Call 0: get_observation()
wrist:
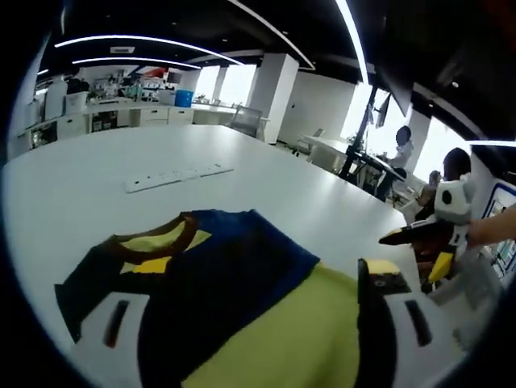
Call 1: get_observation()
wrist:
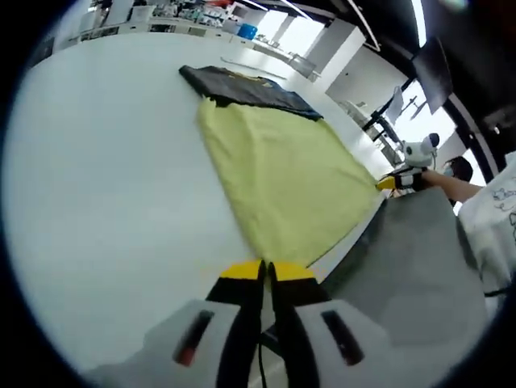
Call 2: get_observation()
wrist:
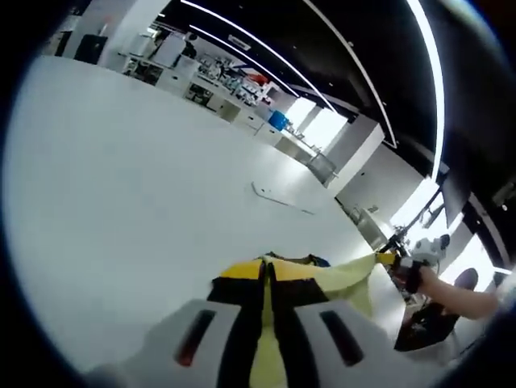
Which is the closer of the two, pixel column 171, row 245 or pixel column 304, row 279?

pixel column 304, row 279

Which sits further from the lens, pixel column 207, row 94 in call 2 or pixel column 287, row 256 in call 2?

pixel column 207, row 94 in call 2

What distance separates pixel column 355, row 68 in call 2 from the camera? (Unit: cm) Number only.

252.3

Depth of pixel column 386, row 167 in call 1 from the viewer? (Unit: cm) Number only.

57.8

